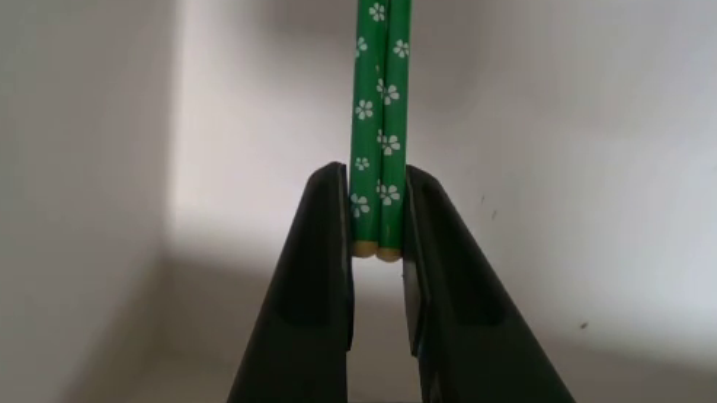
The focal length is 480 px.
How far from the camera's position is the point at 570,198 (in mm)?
207

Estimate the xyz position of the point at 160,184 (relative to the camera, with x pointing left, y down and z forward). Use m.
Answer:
(0.096, -0.009, 0.225)

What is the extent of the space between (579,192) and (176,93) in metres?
0.184

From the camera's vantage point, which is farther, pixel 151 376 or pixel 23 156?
pixel 151 376

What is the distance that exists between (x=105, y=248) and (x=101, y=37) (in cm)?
8.6

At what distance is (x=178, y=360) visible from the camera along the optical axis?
245mm

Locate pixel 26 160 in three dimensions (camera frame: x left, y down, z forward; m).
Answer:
(0.110, -0.014, 0.151)

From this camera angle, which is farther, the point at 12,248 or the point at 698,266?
the point at 698,266

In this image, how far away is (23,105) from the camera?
0.481ft

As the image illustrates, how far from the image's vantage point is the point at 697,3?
18.5 cm

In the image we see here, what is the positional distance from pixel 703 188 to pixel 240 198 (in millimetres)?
199

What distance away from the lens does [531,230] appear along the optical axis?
21.2 cm

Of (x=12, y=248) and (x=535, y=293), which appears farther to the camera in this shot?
(x=535, y=293)

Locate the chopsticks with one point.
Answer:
(377,77)

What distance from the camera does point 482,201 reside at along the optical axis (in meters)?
0.211

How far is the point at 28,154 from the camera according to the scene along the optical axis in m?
0.151

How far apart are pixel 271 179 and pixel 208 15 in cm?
7.8

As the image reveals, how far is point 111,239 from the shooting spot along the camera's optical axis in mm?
201
